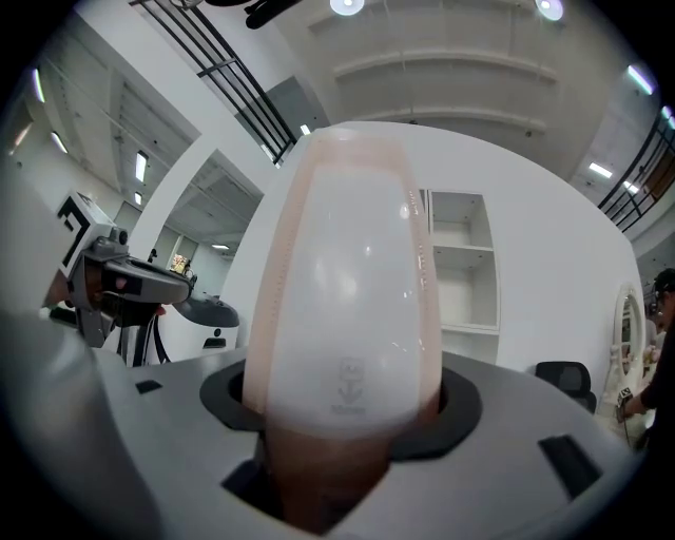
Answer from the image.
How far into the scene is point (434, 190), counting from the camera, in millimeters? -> Roughly 630 mm from the viewpoint.
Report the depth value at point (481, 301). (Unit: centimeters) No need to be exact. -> 52 cm or so.
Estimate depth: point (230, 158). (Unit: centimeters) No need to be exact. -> About 121 cm from the camera.
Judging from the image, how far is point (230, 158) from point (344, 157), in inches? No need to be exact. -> I get 72 in.
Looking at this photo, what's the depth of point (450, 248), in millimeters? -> Maybe 532 mm.
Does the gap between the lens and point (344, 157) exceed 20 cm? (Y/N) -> N
